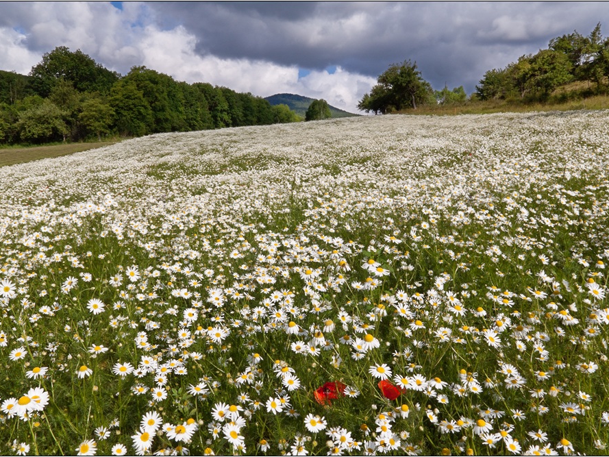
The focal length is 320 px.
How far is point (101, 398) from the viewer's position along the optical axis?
2.72 meters

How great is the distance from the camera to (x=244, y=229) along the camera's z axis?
6243mm

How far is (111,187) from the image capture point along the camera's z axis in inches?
517

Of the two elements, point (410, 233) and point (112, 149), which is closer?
point (410, 233)

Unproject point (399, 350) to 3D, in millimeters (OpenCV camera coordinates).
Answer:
(883, 1133, 2902)

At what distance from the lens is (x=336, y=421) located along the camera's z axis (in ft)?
7.67

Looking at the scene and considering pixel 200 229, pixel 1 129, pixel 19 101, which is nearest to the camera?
pixel 200 229

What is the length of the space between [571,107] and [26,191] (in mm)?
38695

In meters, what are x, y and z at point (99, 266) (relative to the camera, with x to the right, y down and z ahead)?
(-3.29, 0.62, 5.21)

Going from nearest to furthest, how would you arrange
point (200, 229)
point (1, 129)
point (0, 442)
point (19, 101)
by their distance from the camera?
point (0, 442), point (200, 229), point (1, 129), point (19, 101)

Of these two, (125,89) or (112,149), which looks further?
(125,89)

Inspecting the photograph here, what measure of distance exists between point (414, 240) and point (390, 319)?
5.71 feet

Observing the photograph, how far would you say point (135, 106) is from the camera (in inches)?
2848

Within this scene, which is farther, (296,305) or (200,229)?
(200,229)

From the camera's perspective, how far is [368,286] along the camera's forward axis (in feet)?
10.6

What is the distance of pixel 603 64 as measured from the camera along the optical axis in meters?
30.9

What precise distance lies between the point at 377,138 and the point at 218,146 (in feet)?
42.7

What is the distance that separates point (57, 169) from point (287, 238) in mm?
21300

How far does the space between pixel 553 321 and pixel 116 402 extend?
3.95 meters

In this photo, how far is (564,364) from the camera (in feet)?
7.95

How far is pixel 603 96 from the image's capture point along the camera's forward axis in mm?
28979

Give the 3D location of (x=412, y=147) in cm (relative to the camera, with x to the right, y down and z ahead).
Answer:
(596, -443, 1708)

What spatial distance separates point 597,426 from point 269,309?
9.09ft
